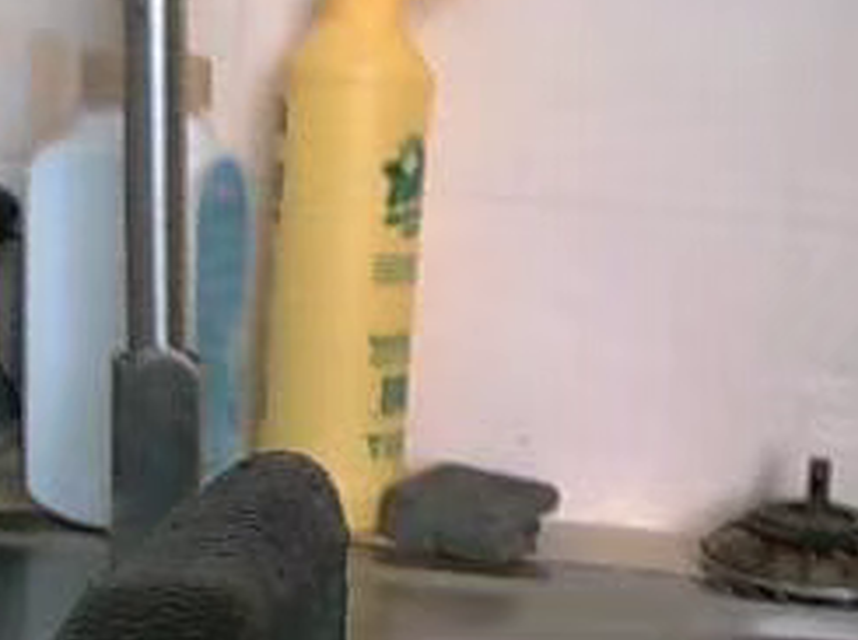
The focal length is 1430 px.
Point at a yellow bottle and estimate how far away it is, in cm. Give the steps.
Pixel: (362, 85)
Edge pixels: (275, 213), (416, 237)
Apparent size = √((416 − 275)² + (237 − 213)²) = 143 px
Physical size ≈ 4.6 cm
Depth = focal length × physical size ÷ apparent size = 1430 × 4.6 ÷ 143 = 46.0 cm
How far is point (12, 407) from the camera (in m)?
0.466
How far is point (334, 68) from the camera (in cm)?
44.9
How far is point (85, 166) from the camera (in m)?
0.436
